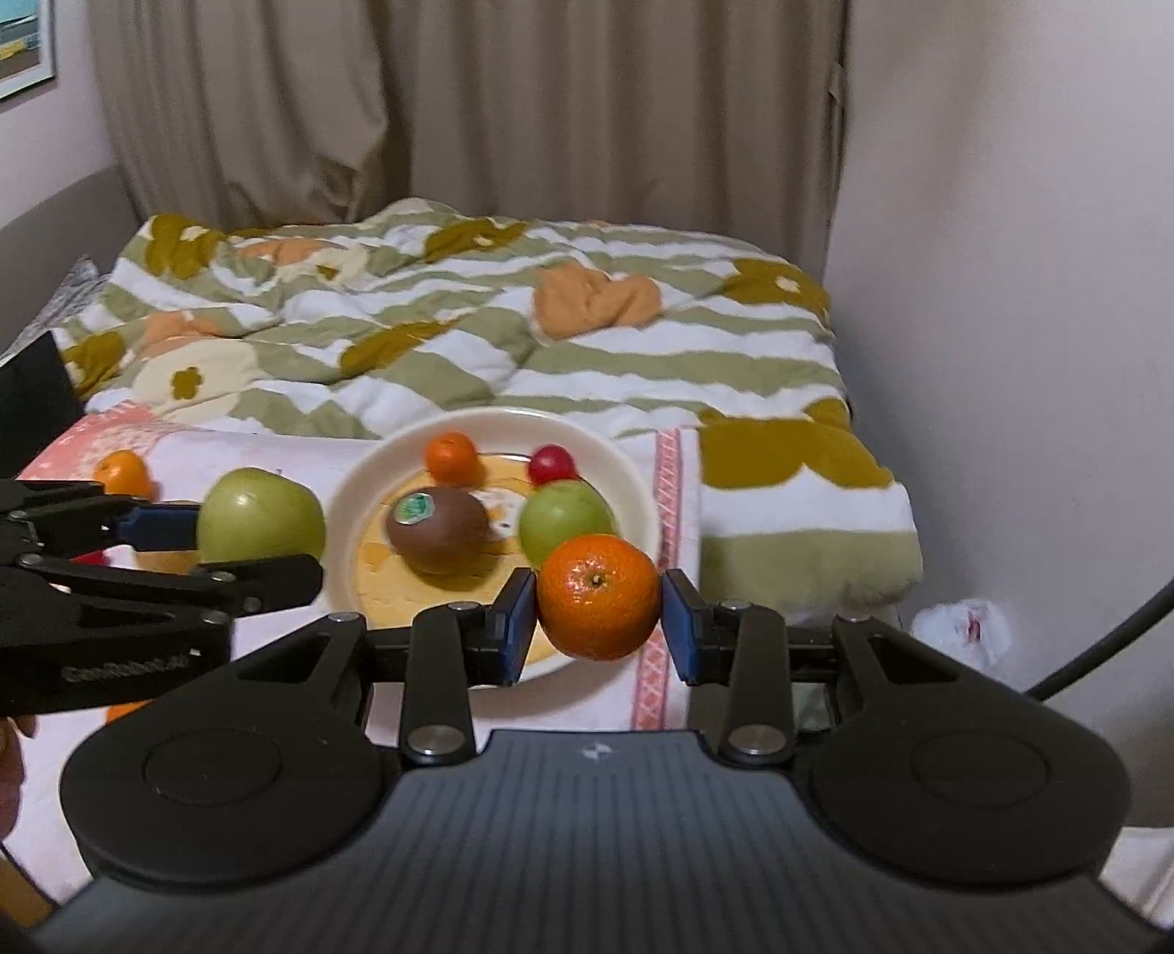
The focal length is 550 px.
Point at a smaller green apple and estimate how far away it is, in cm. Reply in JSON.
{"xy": [566, 518], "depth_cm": 28.4}
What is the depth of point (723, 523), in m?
0.485
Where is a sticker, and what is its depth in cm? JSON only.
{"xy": [414, 509], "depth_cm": 28.5}
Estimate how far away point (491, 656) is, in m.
0.096
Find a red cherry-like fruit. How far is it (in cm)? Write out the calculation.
Position in the image: (550, 462)
Edges: (528, 468), (574, 460)
Apparent span = √((574 - 528)² + (468 - 460)²) = 47 px
Actual span ≈ 3.0 cm
Depth = focal length × actual span / apparent span = 550 × 3.0 / 47 = 35.1 cm
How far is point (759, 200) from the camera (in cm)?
128.3
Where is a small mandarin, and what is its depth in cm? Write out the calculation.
Position in the image: (450, 457)
Edges: (428, 473), (477, 453)
Apparent span = √((477 - 428)² + (473 - 453)²) = 53 px
Actual span ≈ 3.5 cm
Depth = focal length × actual span / apparent span = 550 × 3.5 / 53 = 36.3 cm
